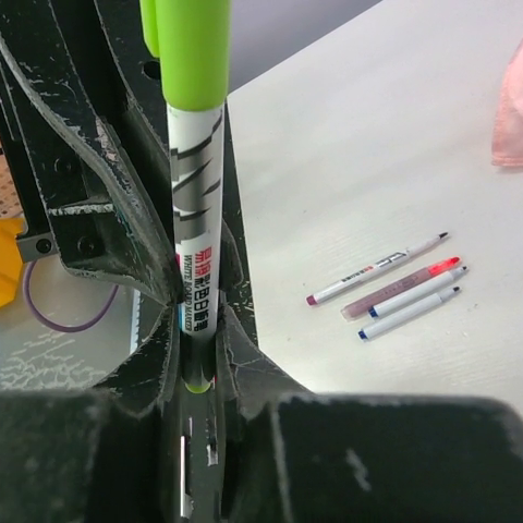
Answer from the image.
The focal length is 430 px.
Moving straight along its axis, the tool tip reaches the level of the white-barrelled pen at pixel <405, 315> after 10.7 cm.
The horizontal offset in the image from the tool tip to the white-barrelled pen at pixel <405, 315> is 16.9 cm right.
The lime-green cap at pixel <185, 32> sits 10.2 cm from the gripper's fingertips.
